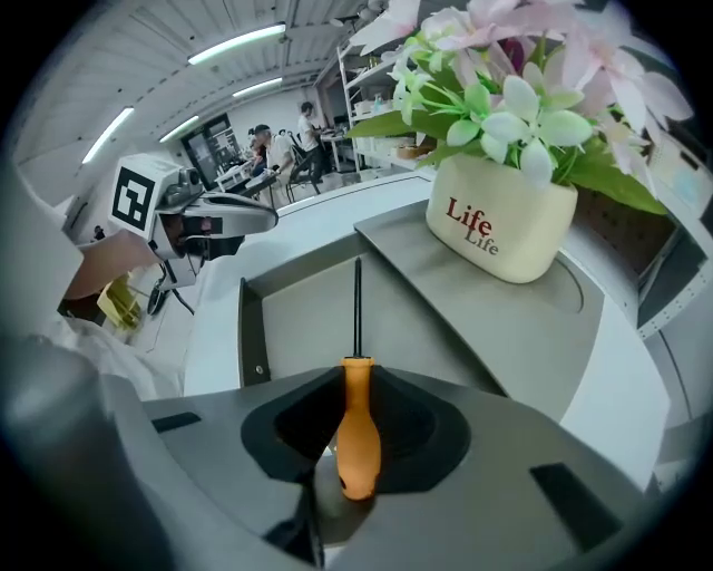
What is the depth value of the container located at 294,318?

about 16.9 centimetres

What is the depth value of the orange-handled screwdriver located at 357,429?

about 9.8 centimetres

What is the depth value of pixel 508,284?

about 10.5 centimetres

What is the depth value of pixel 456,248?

about 12.8 centimetres

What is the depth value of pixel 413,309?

about 15.3 centimetres

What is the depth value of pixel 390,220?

about 17.8 centimetres

